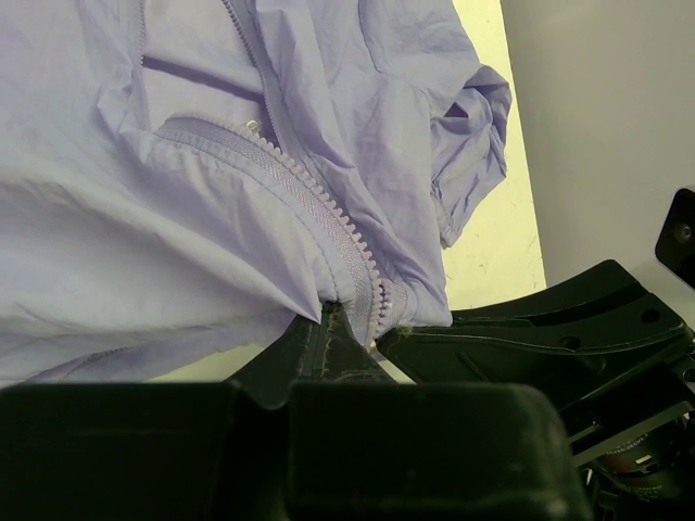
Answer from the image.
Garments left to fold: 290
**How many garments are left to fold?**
290 garments

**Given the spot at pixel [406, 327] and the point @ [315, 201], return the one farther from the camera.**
the spot at pixel [406, 327]

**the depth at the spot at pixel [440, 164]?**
481 mm

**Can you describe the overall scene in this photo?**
A wrinkled lavender garment with chunky matching zipper teeth lies on a pale surface. Black gripper parts reach in from the bottom and right, close to the garment's lower edge. A plain greyish area fills the upper right.

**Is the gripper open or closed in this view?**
The gripper looks open, with a gap between its two black fingers.

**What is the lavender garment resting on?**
It is lying on a pale, yellowish-white surface.

